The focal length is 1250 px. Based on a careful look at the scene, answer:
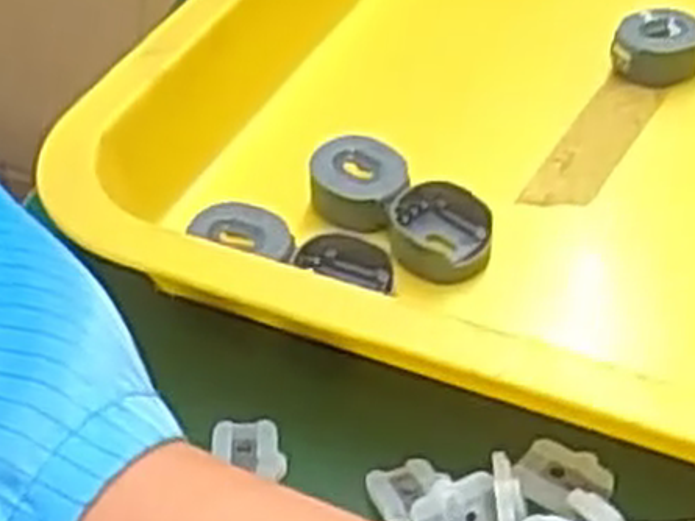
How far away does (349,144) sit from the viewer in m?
0.360

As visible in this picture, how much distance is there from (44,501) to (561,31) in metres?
0.368

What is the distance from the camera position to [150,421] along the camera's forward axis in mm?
220

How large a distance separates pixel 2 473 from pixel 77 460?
1.2 centimetres

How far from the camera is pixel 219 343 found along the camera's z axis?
13.25 inches

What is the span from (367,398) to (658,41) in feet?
0.522

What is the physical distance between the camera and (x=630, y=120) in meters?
0.393

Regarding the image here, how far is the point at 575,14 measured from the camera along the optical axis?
51.3 centimetres

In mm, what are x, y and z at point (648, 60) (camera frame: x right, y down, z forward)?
(95, -63, 399)

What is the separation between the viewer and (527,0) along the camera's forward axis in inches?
20.23

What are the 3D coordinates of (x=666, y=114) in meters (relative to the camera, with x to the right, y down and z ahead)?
(0.098, -0.045, 0.388)

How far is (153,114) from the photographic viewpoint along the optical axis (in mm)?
369

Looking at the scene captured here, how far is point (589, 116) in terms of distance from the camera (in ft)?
1.283

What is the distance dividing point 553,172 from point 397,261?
6.1cm

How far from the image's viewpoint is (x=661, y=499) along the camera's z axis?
27.9cm

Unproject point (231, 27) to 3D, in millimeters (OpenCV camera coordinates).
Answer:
(-35, -70, 390)
